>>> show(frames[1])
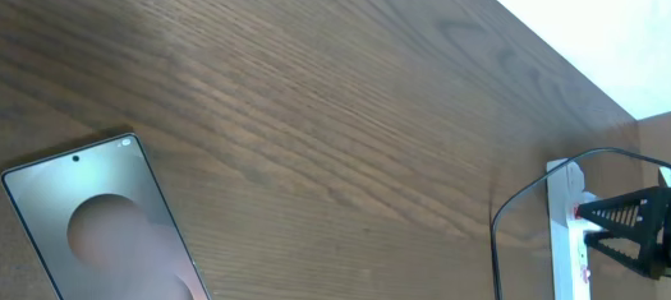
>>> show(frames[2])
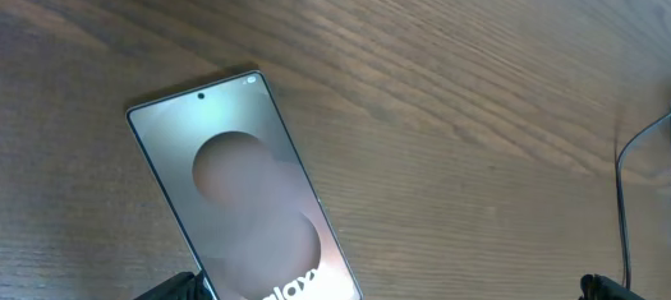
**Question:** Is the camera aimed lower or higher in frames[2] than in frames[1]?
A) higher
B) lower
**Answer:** B

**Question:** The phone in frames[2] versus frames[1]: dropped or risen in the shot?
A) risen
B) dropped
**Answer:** A

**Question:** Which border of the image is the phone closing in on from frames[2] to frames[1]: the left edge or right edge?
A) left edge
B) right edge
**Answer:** A

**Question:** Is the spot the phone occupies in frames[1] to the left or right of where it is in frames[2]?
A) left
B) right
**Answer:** A

